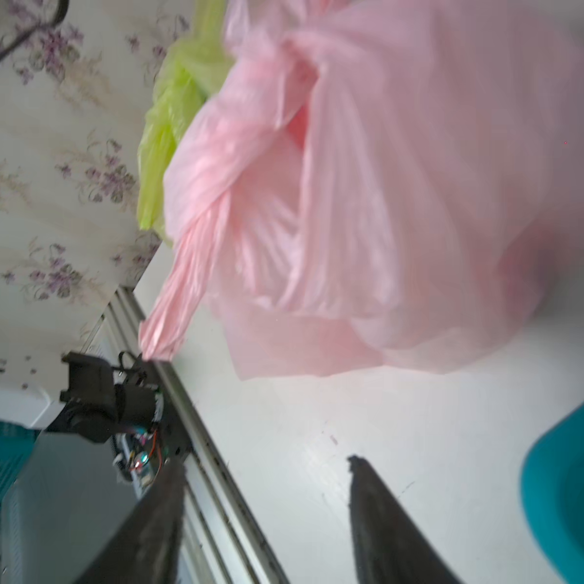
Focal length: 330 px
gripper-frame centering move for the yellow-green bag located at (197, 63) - 6.3 cm left, 12.8 cm up
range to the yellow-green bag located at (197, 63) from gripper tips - 33.3 cm
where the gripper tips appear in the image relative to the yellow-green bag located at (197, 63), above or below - below
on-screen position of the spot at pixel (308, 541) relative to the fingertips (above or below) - below
